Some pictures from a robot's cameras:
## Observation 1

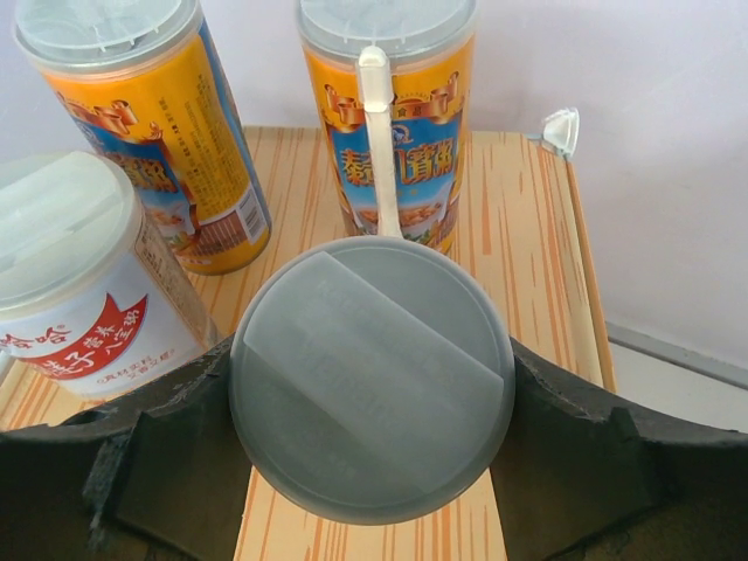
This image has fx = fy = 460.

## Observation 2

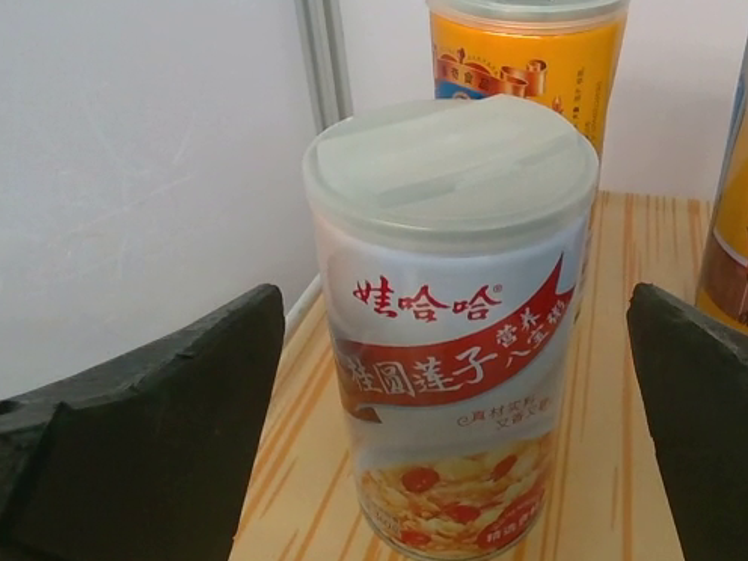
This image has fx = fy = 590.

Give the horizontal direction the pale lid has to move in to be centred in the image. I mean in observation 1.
right

